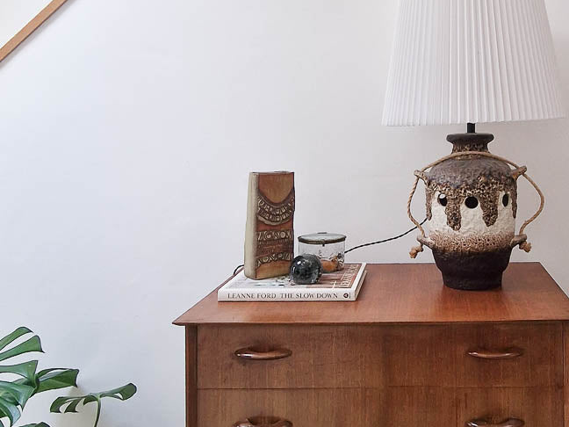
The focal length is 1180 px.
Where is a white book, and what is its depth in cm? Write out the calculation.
Pixel: (293, 293)
Opposite edges: (218, 293), (363, 281)
Apparent size = √((363 − 218)² + (293 − 281)²) = 145 px
True size ≈ 27.5 cm
Distance from the camera = focal length × true size / apparent size = 1180 × 27.5 / 145 = 223.8 cm
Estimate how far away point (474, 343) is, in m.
2.07
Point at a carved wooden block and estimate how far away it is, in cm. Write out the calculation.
Pixel: (270, 225)
Opposite edges: (265, 278), (274, 172)
Apparent size = √((274 − 265)² + (278 − 172)²) = 106 px
True size ≈ 20.8 cm
Distance from the camera = focal length × true size / apparent size = 1180 × 20.8 / 106 = 231.5 cm
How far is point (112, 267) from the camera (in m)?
2.65
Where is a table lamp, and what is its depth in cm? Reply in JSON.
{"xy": [471, 83], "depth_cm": 215.5}
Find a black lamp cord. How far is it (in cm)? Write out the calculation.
Pixel: (363, 244)
Opposite edges: (234, 273), (426, 221)
Apparent size = √((426 − 234)² + (273 − 221)²) = 199 px
True size ≈ 43.7 cm
Distance from the camera = focal length × true size / apparent size = 1180 × 43.7 / 199 = 259.1 cm
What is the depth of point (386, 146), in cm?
257.8
